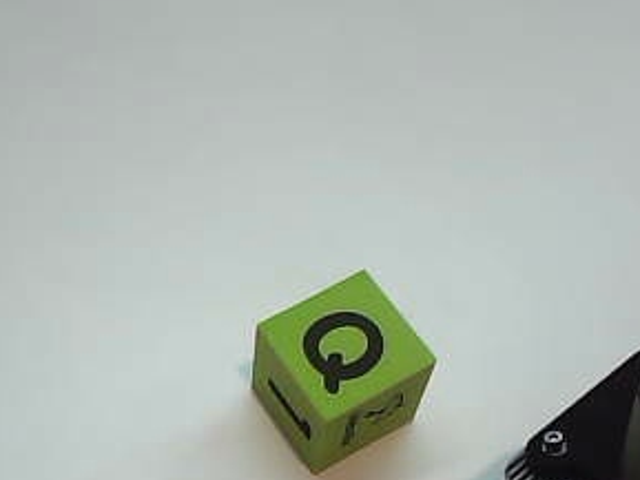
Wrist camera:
For the green block at 344,368, is its width over 0.05 m?
Answer: yep
Report the depth value at the green block at 344,368. Round it.
Answer: roughly 0.39 m
